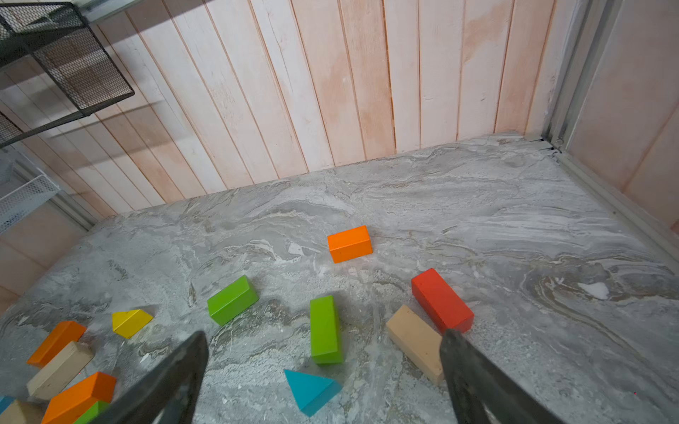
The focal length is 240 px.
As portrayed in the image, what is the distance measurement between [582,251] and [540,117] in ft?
0.902

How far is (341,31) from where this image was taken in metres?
0.397

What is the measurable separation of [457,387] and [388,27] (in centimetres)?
45.3

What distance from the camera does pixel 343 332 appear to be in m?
0.282

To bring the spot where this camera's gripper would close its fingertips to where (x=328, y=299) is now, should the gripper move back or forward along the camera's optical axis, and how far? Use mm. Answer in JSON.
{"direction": "forward", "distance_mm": 190}

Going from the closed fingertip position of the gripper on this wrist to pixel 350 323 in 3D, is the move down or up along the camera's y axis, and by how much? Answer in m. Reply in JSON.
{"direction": "down", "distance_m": 0.079}

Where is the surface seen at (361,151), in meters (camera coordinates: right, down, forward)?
(0.079, -0.117, 0.518)

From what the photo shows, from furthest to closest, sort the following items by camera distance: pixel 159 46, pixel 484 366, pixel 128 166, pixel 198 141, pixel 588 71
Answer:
pixel 128 166
pixel 198 141
pixel 159 46
pixel 588 71
pixel 484 366

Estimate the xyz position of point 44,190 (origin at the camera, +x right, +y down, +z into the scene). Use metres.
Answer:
(-0.708, -0.043, 0.595)

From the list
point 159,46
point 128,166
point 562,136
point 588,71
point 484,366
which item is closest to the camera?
point 484,366

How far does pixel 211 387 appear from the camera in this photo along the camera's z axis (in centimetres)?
28.6

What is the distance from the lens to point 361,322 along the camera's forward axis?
0.283 metres

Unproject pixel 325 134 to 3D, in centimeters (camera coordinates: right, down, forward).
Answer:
(0.0, -14.9, 50.6)

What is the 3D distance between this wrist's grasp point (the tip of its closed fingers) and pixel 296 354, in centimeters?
21.9

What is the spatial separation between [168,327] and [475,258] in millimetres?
454

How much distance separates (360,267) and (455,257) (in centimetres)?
12.5

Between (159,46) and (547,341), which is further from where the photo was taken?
(159,46)

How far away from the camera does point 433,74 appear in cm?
41.3

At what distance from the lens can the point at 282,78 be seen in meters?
0.455

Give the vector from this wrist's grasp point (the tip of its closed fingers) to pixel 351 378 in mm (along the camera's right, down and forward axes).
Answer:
(26, 114, 152)

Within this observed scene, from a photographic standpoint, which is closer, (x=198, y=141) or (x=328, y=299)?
(x=328, y=299)

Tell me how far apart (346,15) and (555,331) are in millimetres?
469

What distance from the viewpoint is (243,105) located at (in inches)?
19.55

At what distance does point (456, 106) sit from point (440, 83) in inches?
2.04

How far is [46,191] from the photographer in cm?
59.9

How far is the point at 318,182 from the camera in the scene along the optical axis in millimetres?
528

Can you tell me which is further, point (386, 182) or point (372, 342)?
point (386, 182)
